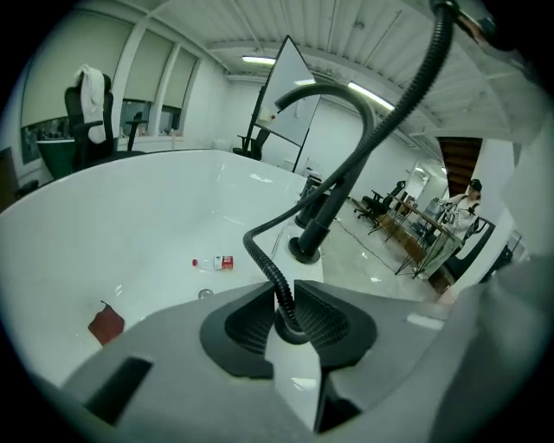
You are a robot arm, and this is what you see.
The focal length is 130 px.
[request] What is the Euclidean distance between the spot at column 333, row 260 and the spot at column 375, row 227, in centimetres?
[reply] 193.5
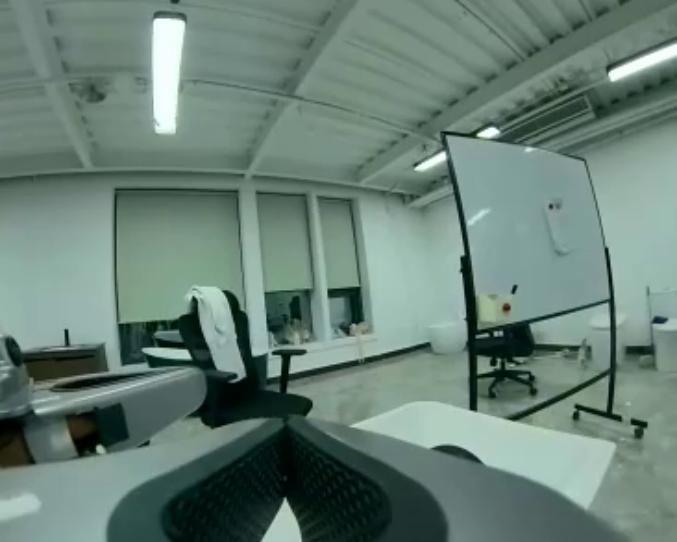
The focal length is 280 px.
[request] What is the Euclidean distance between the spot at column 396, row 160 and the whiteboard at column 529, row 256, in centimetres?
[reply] 264.9
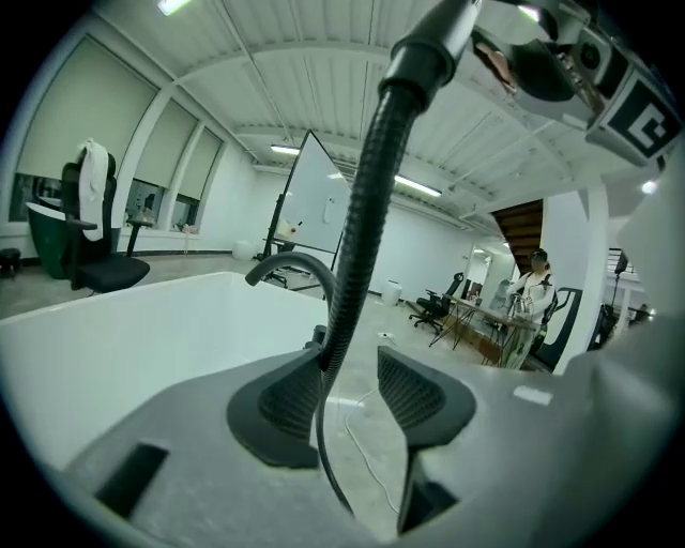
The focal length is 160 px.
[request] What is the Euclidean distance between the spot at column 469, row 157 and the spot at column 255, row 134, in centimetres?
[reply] 386.5
